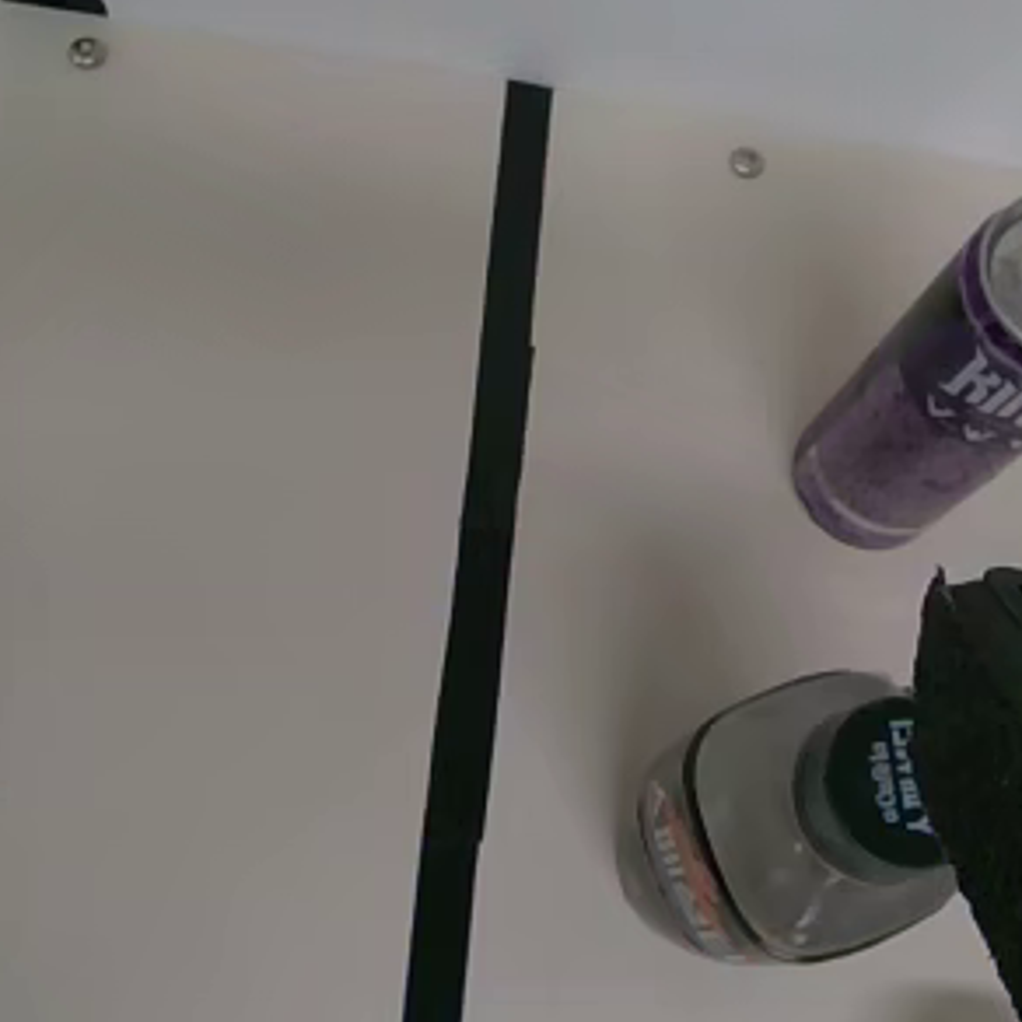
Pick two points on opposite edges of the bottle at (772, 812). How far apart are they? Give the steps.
Actual span ≈ 6.5 cm
Endpoints: (745, 702), (809, 964)
Span in pixels = √((809 - 745)² + (964 - 702)²) = 270 px
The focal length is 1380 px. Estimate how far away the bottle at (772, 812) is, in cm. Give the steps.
Depth = focal length × actual span / span in pixels = 1380 × 6.5 / 270 = 33.2 cm
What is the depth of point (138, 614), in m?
0.45
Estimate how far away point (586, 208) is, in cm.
52.6
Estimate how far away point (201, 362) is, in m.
0.48
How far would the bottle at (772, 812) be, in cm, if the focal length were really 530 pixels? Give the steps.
Depth = focal length × actual span / span in pixels = 530 × 6.5 / 270 = 12.8 cm
